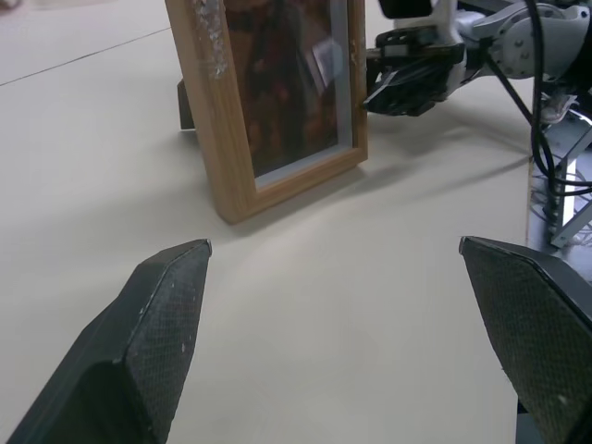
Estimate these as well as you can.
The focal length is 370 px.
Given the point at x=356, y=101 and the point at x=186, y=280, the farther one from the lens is the point at x=356, y=101.
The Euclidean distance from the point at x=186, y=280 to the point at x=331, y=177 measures 7.6 inches.
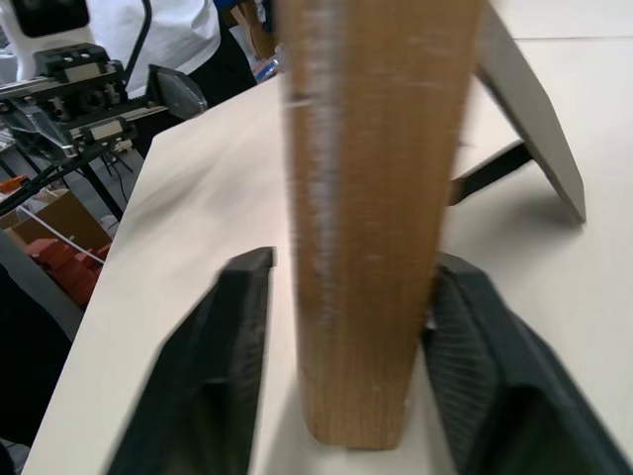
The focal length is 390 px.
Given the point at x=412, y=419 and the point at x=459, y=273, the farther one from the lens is the point at x=412, y=419.
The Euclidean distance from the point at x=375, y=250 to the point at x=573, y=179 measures 3.9 inches.
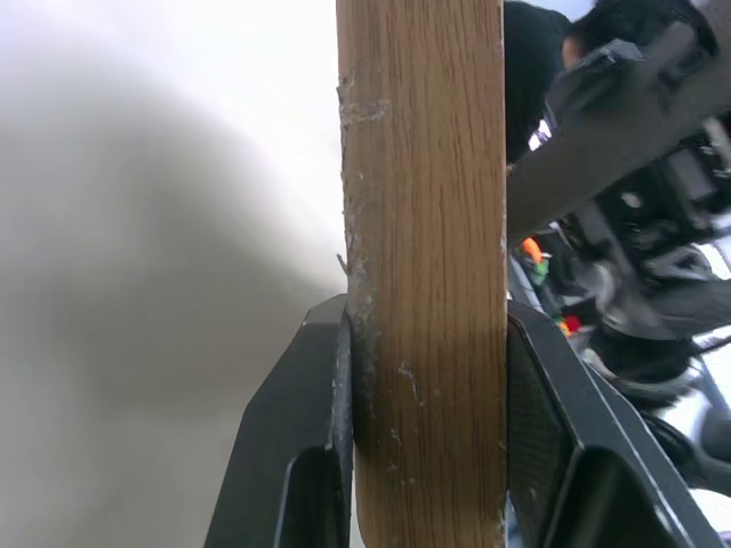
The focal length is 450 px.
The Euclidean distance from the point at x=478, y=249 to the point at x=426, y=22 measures 1.5 inches.
